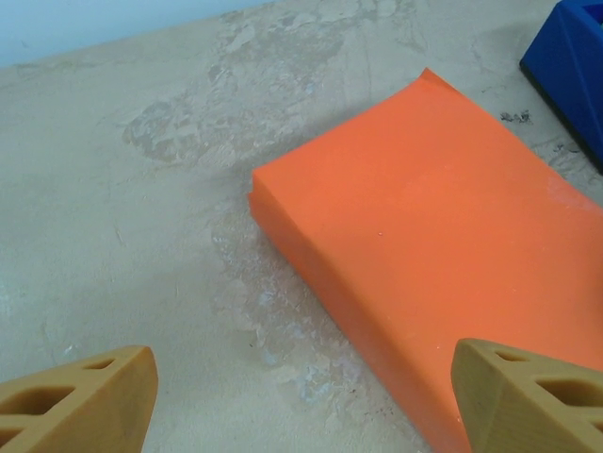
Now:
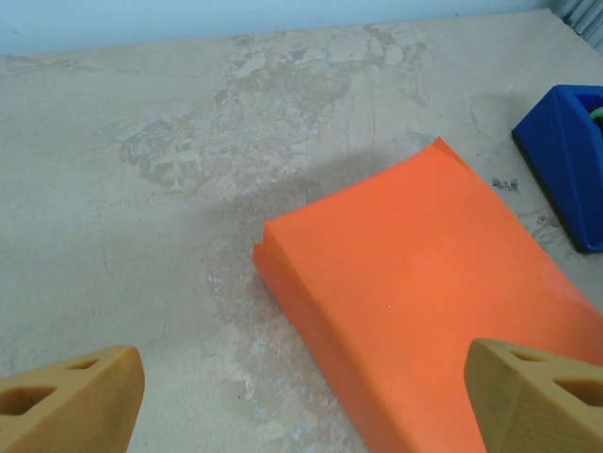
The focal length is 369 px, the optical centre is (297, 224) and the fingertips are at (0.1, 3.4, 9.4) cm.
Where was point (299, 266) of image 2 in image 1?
[288, 206]
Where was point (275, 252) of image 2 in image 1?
[265, 198]
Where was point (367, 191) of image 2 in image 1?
[354, 129]
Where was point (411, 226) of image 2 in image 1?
[401, 156]
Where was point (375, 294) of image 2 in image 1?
[366, 224]
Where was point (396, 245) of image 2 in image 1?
[386, 176]
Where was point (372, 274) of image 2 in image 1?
[362, 205]
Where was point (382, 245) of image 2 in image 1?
[372, 177]
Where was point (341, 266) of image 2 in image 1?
[330, 202]
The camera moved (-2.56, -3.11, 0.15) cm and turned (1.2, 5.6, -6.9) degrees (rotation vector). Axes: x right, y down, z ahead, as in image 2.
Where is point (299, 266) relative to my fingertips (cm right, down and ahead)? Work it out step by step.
In image 1: (288, 206)
Lens distortion: small
With the camera's turn undone = (288, 206) rotated by (-1.2, -5.6, 6.9) degrees = (254, 210)
Disparity in y = 210 - 266 = -56 px
Pixels from centre = 210 - 224 = -14 px
Depth = (focal length × move down - pixels from centre × move ahead) / disparity = (369 × (-3.11) - (-14) × 0.15) / (-56) = (-1147.59 - (-2.1)) / (-56) = -1145.49 / (-56) = 20.5 cm
Right of the camera = (x - centre x) × depth / focal length = (299 - 297) × 20.5 / 369 = 0.1 cm
Down from the camera = (y - centre y) × depth / focal length = (266 - 224) × 20.5 / 369 = 2.3 cm
From the fingertips = (right, down, depth) - fingertips = (0.1, 2.3, 20.5) - (0.1, 3.4, 9.4) = (0.0, -1.1, 11.1) cm
Is that point where the fingertips would close? no
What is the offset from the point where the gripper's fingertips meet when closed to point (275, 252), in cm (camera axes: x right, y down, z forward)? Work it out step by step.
In image 1: (265, 198)
Lens distortion: small
With the camera's turn undone = (265, 198) rotated by (-1.2, -5.6, 6.9) degrees = (231, 200)
Disparity in y = 200 - 252 = -52 px
Pixels from centre = 200 - 224 = -24 px
Depth = (focal length × move down - pixels from centre × move ahead) / disparity = (369 × (-3.11) - (-24) × 0.15) / (-52) = (-1147.59 - (-3.6)) / (-52) = -1143.99 / (-52) = 22.0 cm
Right of the camera = (x - centre x) × depth / focal length = (275 - 297) × 22.0 / 369 = -1.3 cm
Down from the camera = (y - centre y) × depth / focal length = (252 - 224) × 22.0 / 369 = 1.7 cm
From the fingertips = (right, down, depth) - fingertips = (-1.3, 1.7, 22.0) - (0.1, 3.4, 9.4) = (-1.4, -1.7, 12.6) cm
Is that point where the fingertips would close? no
